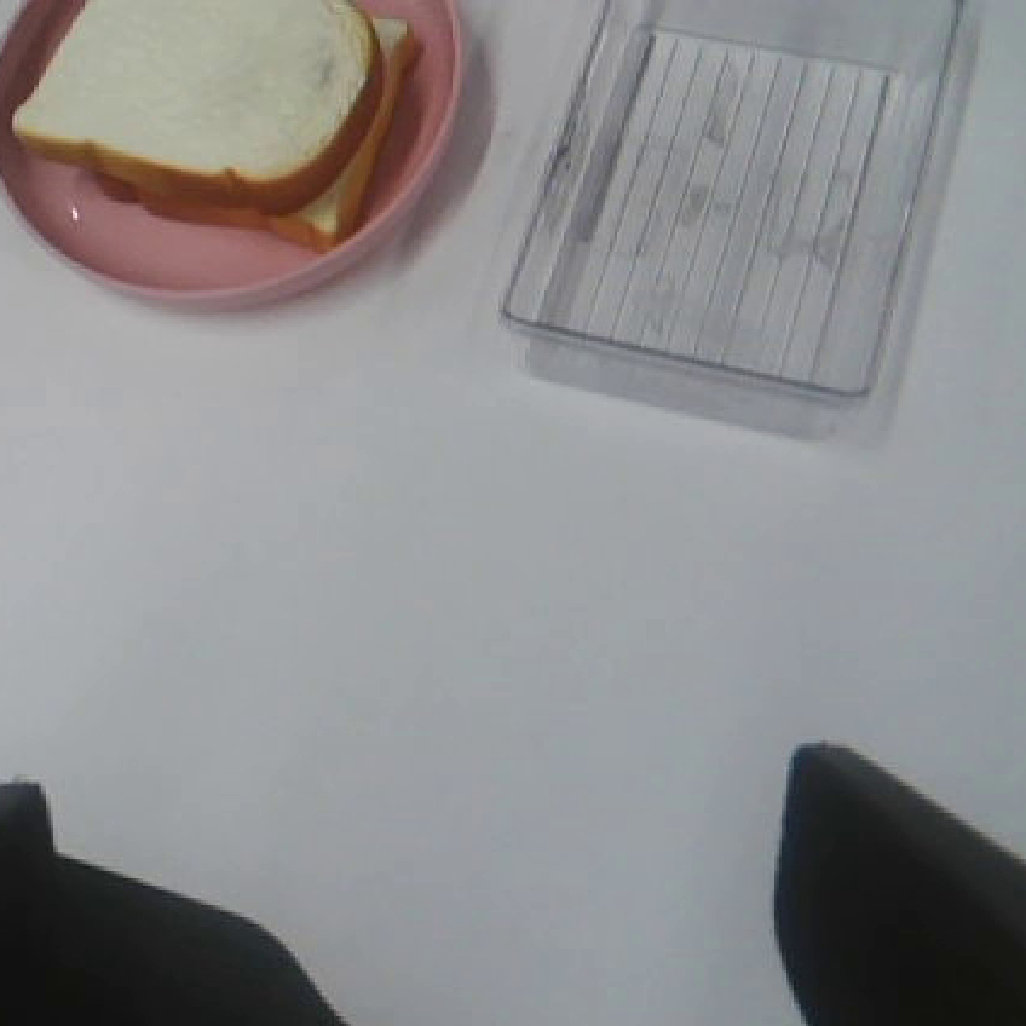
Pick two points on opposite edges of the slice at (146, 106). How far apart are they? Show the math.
Actual span: about 14.2 cm
Endpoints: (20, 106), (376, 106)
Span in the image = 376 - 20 = 356 px
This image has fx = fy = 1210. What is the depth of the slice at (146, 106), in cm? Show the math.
Distance from the camera = focal length * actual span / span in the image = 1210 * 14.2 / 356 = 48.3 cm
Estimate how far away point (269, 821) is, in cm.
43.5
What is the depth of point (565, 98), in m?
0.516
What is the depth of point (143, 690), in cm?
45.7
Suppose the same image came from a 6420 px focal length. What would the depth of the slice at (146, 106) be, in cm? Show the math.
Distance from the camera = focal length * actual span / span in the image = 6420 * 14.2 / 356 = 256.1 cm
